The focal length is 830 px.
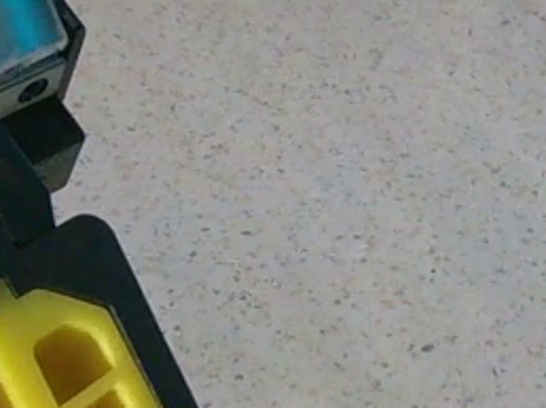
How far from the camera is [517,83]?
47.1 centimetres

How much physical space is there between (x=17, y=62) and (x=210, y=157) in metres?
0.361

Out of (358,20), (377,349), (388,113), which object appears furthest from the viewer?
(358,20)

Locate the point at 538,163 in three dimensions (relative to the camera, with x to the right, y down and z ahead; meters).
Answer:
(0.125, -0.017, 0.429)

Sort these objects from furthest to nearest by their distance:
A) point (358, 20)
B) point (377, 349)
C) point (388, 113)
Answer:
point (358, 20)
point (388, 113)
point (377, 349)

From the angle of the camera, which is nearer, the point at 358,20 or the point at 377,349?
the point at 377,349

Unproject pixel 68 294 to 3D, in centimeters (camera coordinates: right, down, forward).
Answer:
(-2.9, 1.3, 11.7)

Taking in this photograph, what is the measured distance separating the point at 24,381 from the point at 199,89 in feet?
1.173

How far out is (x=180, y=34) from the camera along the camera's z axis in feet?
1.608

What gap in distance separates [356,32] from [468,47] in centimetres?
6.1

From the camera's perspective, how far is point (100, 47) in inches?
18.89

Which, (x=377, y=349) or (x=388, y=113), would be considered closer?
(x=377, y=349)

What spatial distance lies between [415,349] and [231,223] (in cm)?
10.2

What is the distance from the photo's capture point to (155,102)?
447 mm

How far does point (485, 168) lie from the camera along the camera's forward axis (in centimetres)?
42.5

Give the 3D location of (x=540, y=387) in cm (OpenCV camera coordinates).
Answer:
(10.3, 7.3, 33.9)

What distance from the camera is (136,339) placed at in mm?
122

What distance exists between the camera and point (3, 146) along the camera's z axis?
118 millimetres

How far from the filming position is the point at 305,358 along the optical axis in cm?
34.0

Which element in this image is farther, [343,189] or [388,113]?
[388,113]

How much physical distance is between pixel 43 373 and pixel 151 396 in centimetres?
1.7

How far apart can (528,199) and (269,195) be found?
0.389 ft

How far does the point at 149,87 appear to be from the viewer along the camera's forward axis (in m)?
0.456
